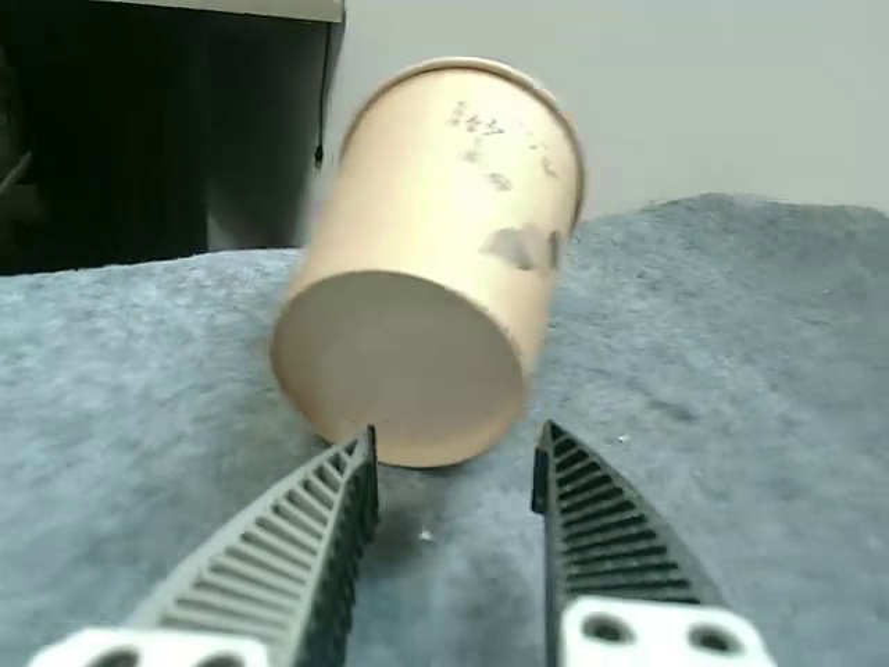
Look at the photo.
the tan paper cup distance from viewpoint	0.112 meters
the tan paper cup maximum length	0.087 meters
the tan paper cup width (real)	0.049 meters
